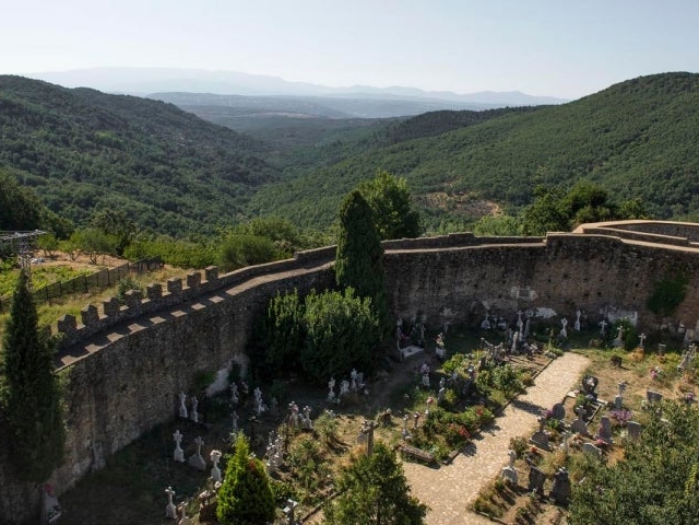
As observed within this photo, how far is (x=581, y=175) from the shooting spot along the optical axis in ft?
238

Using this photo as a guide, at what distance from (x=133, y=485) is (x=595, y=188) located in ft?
109

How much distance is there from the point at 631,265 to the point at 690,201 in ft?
138

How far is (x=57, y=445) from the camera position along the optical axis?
499 inches

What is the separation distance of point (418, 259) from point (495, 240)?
5118 mm

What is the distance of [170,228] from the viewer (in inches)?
3126

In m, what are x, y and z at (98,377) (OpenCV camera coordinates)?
(-6.62, 3.04, 15.05)

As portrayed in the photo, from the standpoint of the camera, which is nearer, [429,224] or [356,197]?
[356,197]

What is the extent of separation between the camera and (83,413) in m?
14.7

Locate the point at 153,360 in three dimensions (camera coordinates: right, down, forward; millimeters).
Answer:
(-5782, 2883, 16836)

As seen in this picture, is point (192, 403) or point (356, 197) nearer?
point (192, 403)

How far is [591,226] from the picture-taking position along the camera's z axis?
94.4ft

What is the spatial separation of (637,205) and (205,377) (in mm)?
30737

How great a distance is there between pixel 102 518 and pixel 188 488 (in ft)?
7.05

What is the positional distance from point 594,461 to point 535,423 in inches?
157

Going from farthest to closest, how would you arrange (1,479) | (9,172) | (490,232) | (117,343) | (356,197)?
(9,172), (490,232), (356,197), (117,343), (1,479)

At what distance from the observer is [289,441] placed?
1711 centimetres

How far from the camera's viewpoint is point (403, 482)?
1144cm

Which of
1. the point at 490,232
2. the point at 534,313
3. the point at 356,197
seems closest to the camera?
the point at 356,197

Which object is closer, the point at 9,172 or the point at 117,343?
the point at 117,343

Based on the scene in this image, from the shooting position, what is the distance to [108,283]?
75.5 ft

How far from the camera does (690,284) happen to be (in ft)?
77.9

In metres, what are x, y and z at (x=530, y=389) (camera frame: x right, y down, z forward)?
(6.55, 4.61, 20.81)
